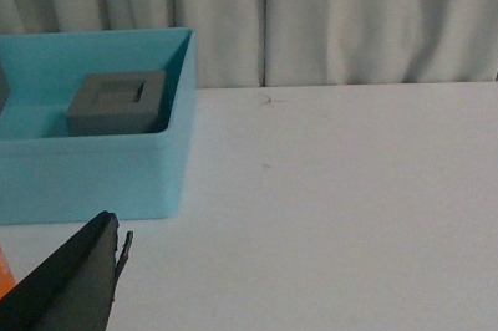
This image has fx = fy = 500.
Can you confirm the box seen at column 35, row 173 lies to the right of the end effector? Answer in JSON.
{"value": false}
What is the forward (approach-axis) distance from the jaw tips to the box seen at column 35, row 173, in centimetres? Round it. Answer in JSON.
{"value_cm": 27}
